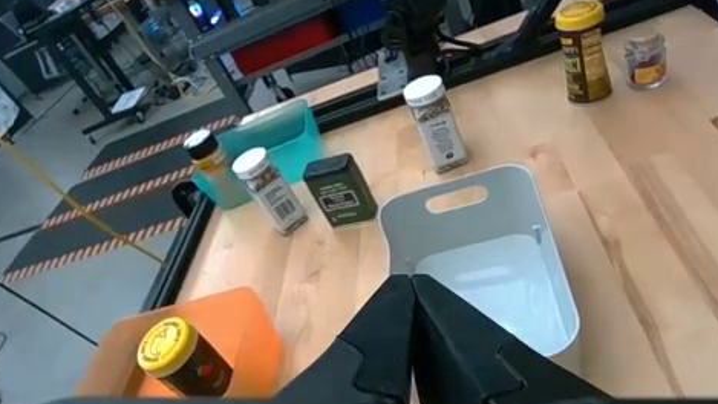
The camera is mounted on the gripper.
Q1. What distance separates the spot at (46,297) from the camera?
A1. approx. 2.544 m

Q2. From the camera, how far is the spot at (504,175)?
A2. approx. 0.439 m

Q3. What distance separates the spot at (697,187) from the camera?
A3. approx. 0.434 m

Q4. Which sits in front relative to the camera, the spot at (660,123) or the spot at (276,256)?
A4. the spot at (660,123)

Q5. Tell me the distance between the camera and the spot at (66,146).
A5. approx. 4.526 m

